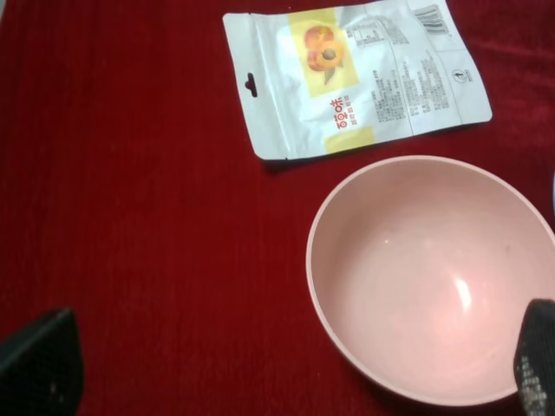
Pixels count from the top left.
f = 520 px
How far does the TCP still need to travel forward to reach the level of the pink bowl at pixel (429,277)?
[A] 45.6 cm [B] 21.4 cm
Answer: B
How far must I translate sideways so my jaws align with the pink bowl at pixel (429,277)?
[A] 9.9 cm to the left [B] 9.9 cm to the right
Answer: B
